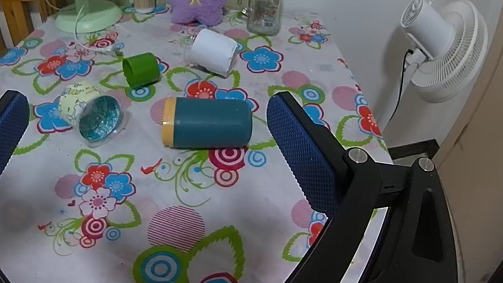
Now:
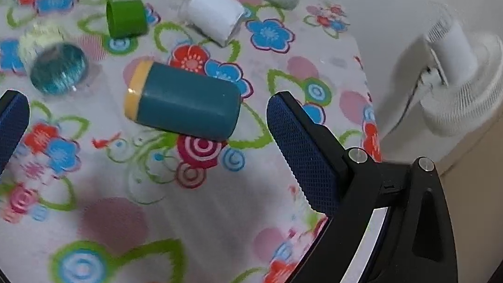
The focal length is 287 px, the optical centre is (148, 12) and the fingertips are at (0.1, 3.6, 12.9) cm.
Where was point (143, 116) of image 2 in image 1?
[178, 141]
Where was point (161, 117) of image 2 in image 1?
[193, 138]
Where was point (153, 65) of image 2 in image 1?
[177, 99]
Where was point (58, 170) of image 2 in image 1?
[119, 197]
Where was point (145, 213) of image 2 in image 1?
[198, 213]
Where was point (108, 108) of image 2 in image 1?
[145, 142]
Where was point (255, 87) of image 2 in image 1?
[259, 103]
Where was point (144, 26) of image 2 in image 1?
[158, 74]
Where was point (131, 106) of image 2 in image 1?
[167, 134]
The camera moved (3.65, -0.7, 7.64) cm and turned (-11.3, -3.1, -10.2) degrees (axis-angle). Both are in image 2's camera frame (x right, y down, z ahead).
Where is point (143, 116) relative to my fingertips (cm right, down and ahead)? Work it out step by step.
Match in image 1: (178, 141)
Lens distortion: too large to triangulate
Estimated depth ≈ 26.3 cm
Right of the camera ≈ -0.5 cm
Down from the camera ≈ 10.1 cm
From the fingertips = (right, down, depth) − fingertips = (-0.5, 10.1, 26.3) − (0.1, 3.6, 12.9) = (-0.6, 6.5, 13.4) cm
Would the fingertips close on that exact spot? no
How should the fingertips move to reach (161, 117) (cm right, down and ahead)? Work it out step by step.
Match in image 1: (193, 138)
Lens distortion: too large to triangulate
Estimated depth ≈ 25.9 cm
Right of the camera ≈ 1.2 cm
Down from the camera ≈ 10.0 cm
From the fingertips = (right, down, depth) − fingertips = (1.2, 10.0, 25.9) − (0.1, 3.6, 12.9) = (1.1, 6.4, 13.0) cm
Would the fingertips close on that exact spot? no
